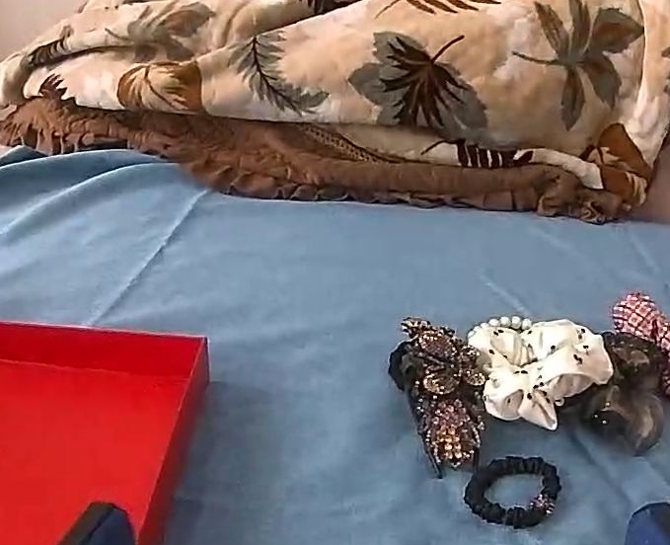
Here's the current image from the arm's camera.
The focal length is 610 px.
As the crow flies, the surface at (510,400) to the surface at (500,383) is 12 mm.
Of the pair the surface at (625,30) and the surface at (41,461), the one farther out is the surface at (625,30).
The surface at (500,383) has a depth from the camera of 329 mm.
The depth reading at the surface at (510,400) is 321 mm.
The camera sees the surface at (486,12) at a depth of 600 mm.
